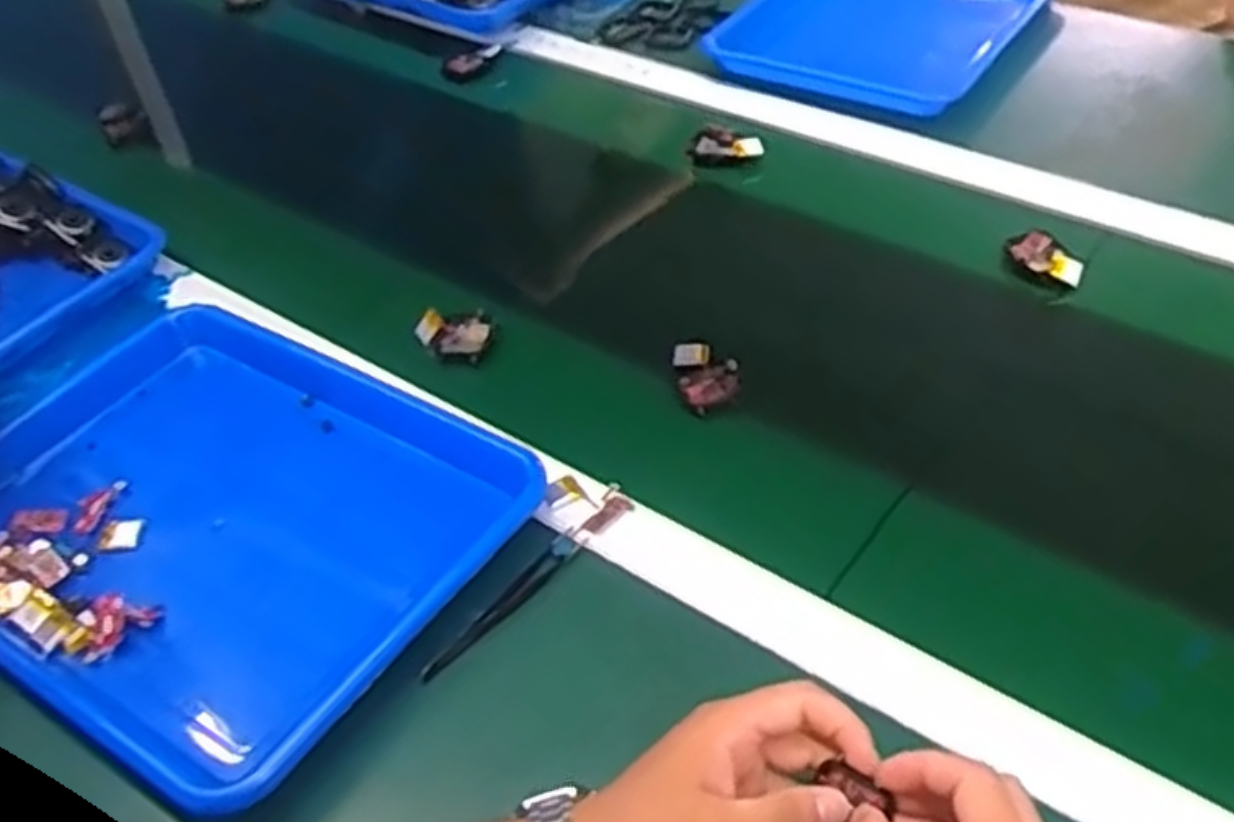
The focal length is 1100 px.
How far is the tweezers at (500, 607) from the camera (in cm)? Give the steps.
Edges: (426, 683), (577, 534)
Physical size parallel to the image plane ≈ 11.6 cm
Size in the image = √((577 − 426)² + (683 − 534)²) = 212 px
Distance = focal length × physical size / size in the image = 1100 × 11.6 / 212 = 60.2 cm
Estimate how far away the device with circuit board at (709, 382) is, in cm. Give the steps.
Edges: (700, 340), (700, 415)
Physical size parallel to the image plane ≈ 4.9 cm
Size in the image = 415 − 340 = 75 px
Distance = focal length × physical size / size in the image = 1100 × 4.9 / 75 = 71.9 cm
